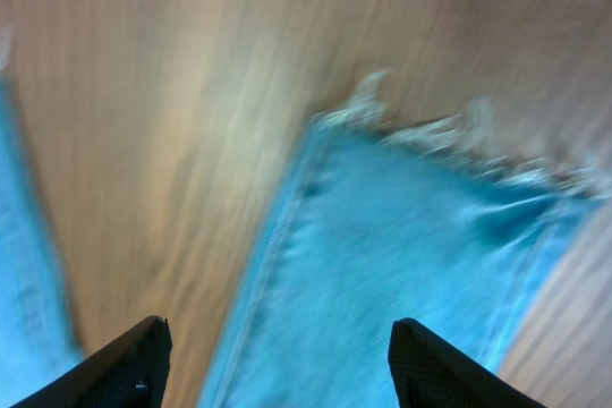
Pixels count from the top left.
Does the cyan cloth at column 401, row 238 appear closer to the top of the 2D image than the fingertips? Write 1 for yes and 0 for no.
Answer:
1
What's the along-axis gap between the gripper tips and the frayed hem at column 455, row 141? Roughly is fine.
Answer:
9 centimeters
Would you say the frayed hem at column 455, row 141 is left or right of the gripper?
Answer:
right
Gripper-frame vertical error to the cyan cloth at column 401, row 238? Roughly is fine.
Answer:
down 2 centimeters
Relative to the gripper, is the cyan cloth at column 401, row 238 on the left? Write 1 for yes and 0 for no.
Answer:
0
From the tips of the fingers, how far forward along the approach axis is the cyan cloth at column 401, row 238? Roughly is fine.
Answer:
9 centimeters
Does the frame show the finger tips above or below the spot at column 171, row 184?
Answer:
below
